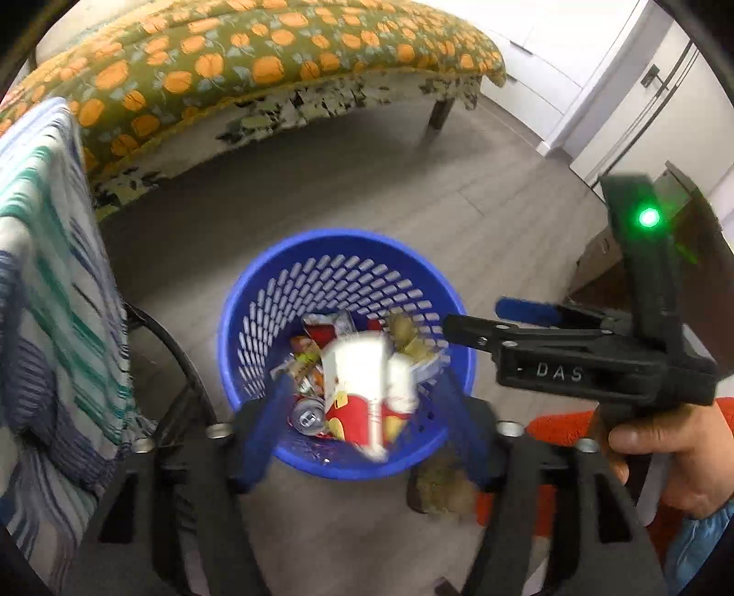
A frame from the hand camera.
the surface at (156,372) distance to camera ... 396 mm
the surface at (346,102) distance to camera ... 539 mm
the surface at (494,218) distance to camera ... 773 mm
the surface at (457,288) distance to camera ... 626 mm
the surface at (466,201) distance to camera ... 768 mm
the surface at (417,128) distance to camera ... 897 mm
